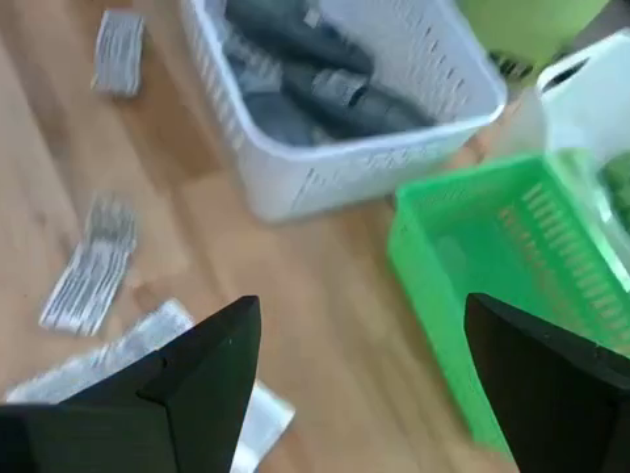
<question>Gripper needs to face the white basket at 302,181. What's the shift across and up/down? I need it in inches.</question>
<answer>0.9 in left, 0.3 in up</answer>
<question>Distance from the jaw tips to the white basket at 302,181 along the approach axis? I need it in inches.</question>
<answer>about 4.4 in</answer>
